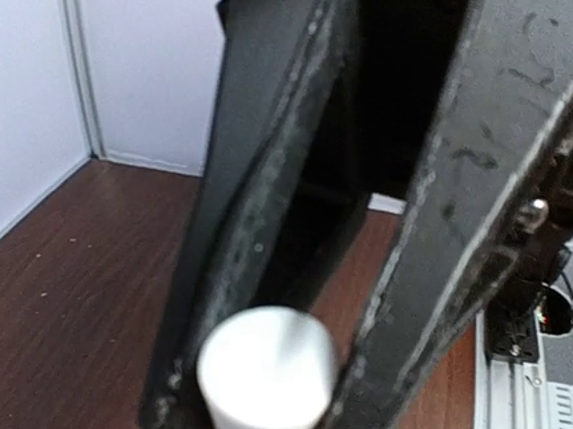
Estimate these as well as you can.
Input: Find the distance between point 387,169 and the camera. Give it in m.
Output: roughly 0.103 metres
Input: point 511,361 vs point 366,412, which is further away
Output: point 511,361
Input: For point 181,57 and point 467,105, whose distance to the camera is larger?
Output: point 181,57
